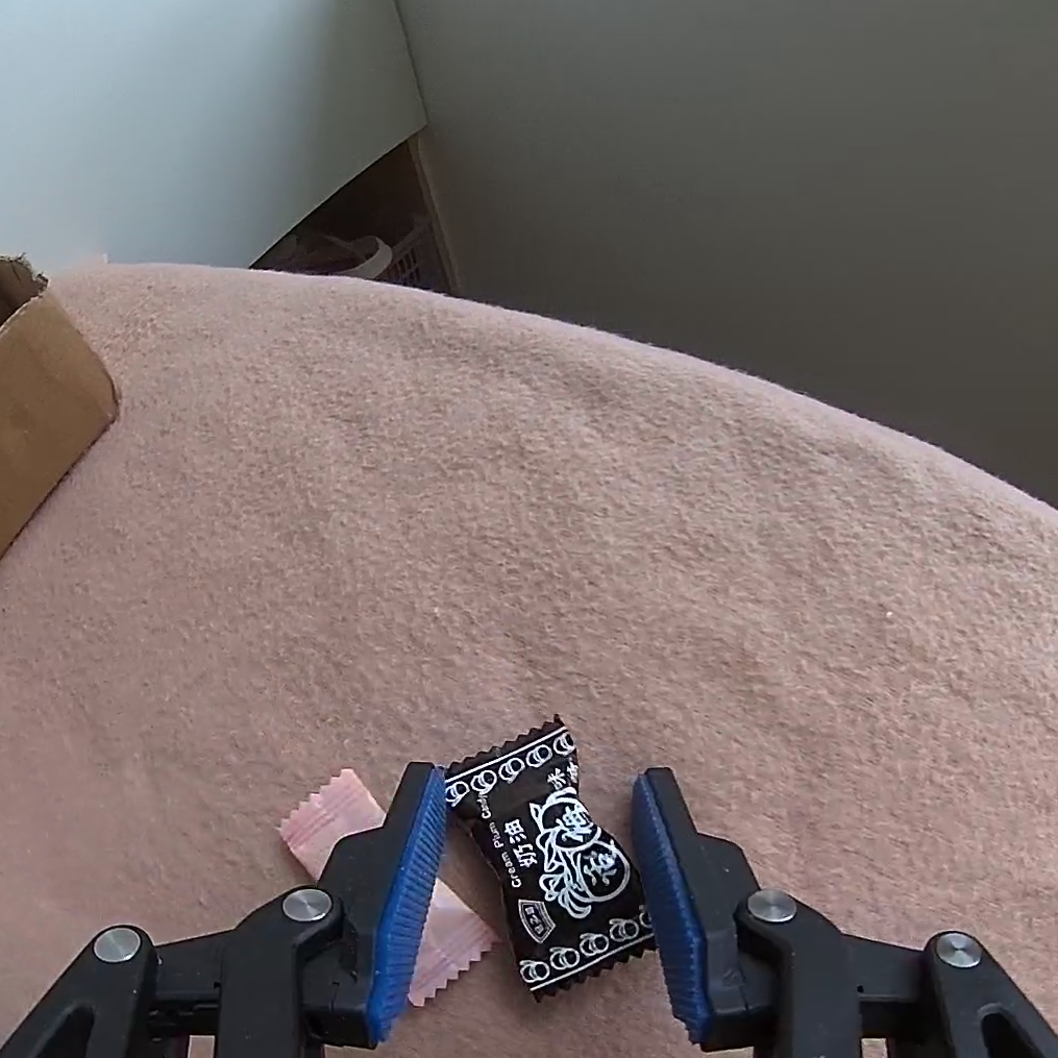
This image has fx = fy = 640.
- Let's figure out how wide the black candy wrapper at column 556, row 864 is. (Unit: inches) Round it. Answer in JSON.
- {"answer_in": 1}
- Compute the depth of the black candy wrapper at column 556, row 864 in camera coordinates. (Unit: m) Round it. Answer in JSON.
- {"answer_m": 0.11}
